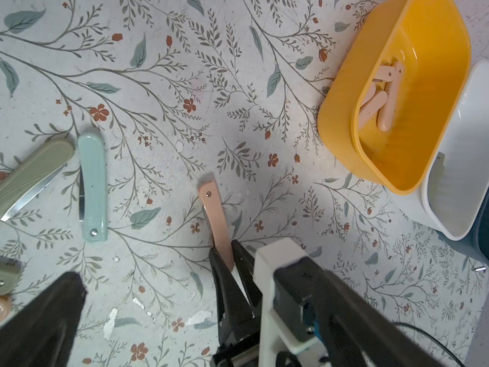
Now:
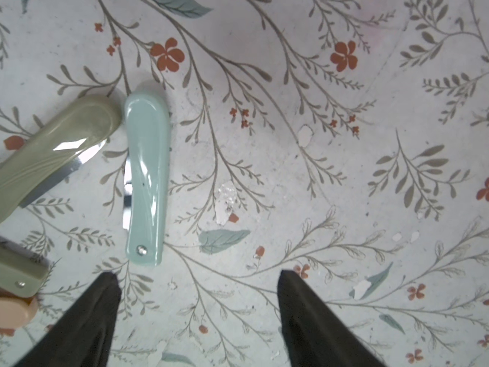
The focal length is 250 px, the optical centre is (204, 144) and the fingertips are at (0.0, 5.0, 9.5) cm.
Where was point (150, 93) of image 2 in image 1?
[93, 133]
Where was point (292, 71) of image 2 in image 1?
[166, 114]
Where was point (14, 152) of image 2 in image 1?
out of view
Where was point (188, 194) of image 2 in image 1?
[120, 191]
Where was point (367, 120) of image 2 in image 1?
[207, 134]
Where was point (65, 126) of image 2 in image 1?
[39, 159]
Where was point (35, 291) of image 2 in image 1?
[10, 288]
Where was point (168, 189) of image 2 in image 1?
[107, 189]
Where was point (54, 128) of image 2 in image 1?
[31, 161]
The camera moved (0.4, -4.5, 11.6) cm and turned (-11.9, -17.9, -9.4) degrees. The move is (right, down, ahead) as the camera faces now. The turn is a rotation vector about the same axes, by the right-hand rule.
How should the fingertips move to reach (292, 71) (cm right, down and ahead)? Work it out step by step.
In image 1: (166, 114)
Lens distortion: small
Corrected for the turn = (166, 114) rotated by (11.9, 17.9, 9.4) degrees = (255, 59)
Disparity in x = 255 - 292 = -37 px
Pixels from centre = 255 - 204 = 51 px
Depth = (focal length × move right - pixels from centre × move ahead) / disparity = (250 × 0.4 - 51 × 11.6) / (-37) = (100 - 591.6) / (-37) = -491.6 / (-37) = 13.3 cm
Right of the camera ≈ 4.7 cm
Down from the camera ≈ -3.6 cm
Offset = (right, down, depth) - fingertips = (4.7, -3.6, 13.3) - (0.0, 5.0, 9.5) = (4.7, -8.6, 3.8) cm
Between the fingers? no
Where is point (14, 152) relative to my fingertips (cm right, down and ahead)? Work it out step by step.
In image 1: out of view, so can't triangulate
Depth by eye ≈ 13.1 cm
Right of the camera = (x - centre x) × depth / focal length = (14 - 204) × 13.1 / 250 = -10.0 cm
Down from the camera = (y - centre y) × depth / focal length = (152 - 144) × 13.1 / 250 = 0.4 cm
Offset = (right, down, depth) - fingertips = (-10.0, 0.4, 13.1) - (0.0, 5.0, 9.5) = (-10.0, -4.6, 3.6) cm
Between the fingers? no
